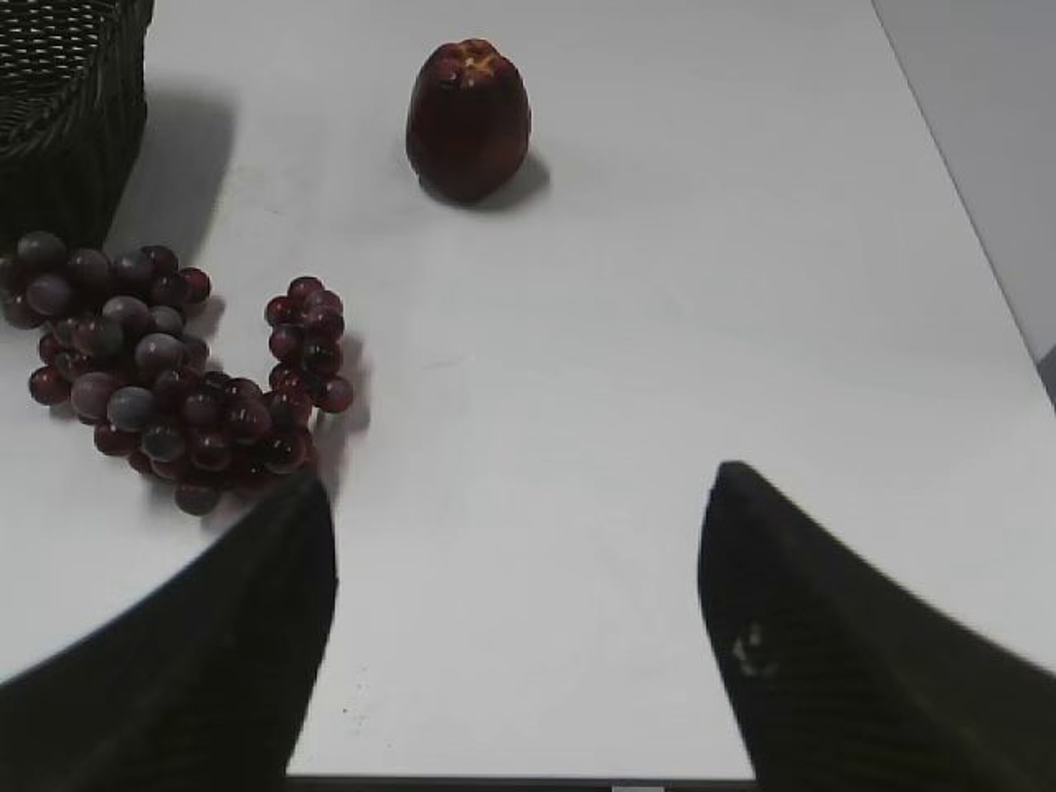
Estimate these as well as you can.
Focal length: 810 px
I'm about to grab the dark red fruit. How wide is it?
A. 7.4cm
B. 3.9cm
A.
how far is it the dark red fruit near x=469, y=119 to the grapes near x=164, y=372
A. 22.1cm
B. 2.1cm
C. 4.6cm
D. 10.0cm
A.
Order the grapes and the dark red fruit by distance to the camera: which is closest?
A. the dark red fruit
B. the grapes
B.
